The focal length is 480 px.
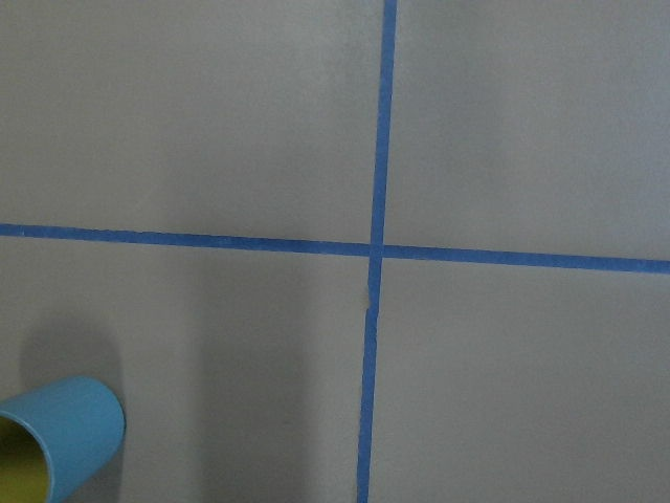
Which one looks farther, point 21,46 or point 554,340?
point 21,46

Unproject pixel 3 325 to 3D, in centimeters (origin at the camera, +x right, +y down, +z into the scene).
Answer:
(-27.2, 6.2, 39.4)

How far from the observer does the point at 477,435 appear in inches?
14.63

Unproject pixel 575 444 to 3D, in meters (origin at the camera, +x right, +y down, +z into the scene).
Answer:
(0.182, 0.148, 0.368)

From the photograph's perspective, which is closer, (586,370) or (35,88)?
(586,370)

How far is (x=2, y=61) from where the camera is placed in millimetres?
396

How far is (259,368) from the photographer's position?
1.251ft

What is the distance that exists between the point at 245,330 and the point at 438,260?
0.527ft

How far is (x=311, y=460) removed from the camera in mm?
378

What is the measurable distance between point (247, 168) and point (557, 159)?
240mm

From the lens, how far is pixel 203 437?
1.259ft

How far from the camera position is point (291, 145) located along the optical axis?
0.38 metres

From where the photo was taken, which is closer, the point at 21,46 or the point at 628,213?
the point at 628,213

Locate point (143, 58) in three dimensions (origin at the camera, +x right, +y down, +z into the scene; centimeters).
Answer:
(-15.5, -15.4, 38.9)

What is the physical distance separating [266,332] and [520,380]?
0.20 metres

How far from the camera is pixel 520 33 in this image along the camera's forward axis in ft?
1.23

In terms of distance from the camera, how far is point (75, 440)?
0.33m

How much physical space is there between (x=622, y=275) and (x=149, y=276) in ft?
1.21

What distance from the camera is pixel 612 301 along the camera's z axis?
367mm

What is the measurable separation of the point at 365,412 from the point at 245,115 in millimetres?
251

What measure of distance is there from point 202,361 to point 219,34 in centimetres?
26.1
